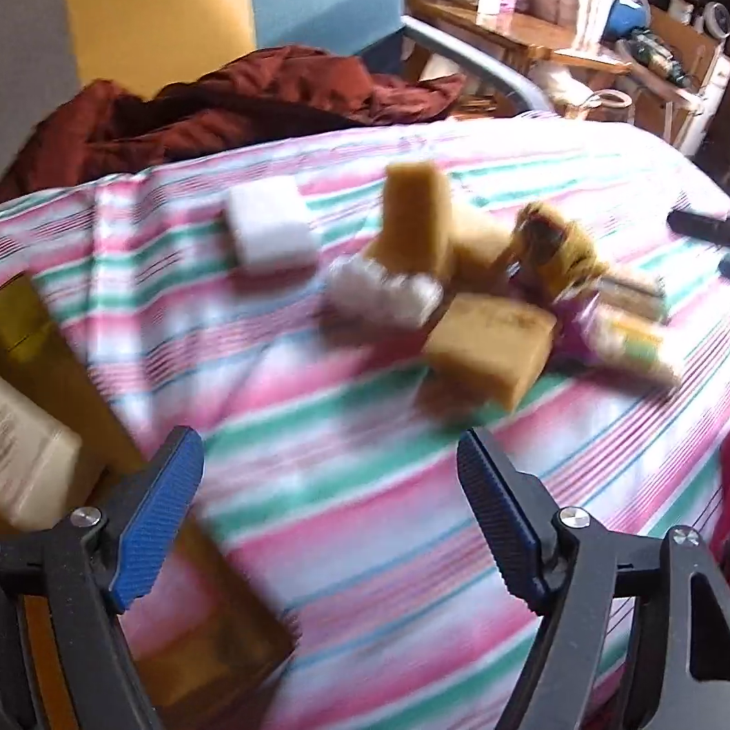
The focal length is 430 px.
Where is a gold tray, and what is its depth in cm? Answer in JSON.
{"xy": [218, 660], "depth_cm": 15.2}
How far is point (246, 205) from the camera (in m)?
0.328
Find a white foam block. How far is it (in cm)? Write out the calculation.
Pixel: (268, 214)
Endpoints: (232, 235), (312, 216)
Apparent span = sqrt((312 - 232)^2 + (235 - 216)^2) = 82 px
Physical span: about 6.2 cm
Distance = focal length * physical span / apparent span = 430 * 6.2 / 82 = 32.5 cm
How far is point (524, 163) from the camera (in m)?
0.434
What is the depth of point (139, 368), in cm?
26.2
